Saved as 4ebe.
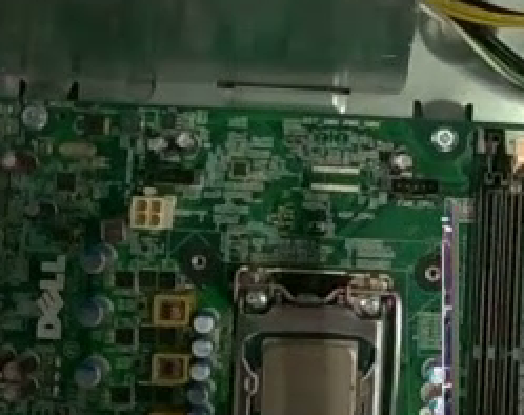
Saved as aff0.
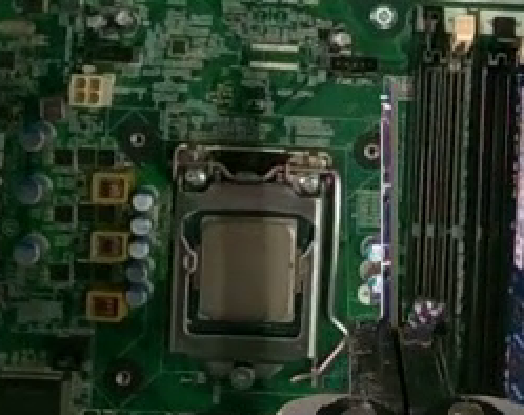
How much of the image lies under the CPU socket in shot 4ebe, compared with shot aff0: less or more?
less
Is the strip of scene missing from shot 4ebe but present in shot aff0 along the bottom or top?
bottom
